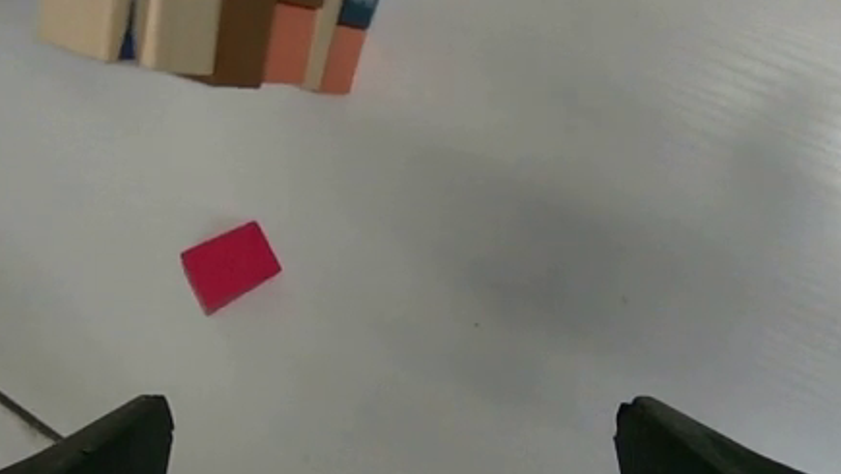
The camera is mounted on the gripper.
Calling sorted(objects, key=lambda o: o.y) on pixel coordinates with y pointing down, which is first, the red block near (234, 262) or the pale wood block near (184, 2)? The pale wood block.
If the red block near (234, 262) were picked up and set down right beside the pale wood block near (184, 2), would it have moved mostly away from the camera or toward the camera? Toward the camera.
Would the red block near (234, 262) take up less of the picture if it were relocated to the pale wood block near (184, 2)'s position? No.
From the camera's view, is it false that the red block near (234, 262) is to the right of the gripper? Yes.
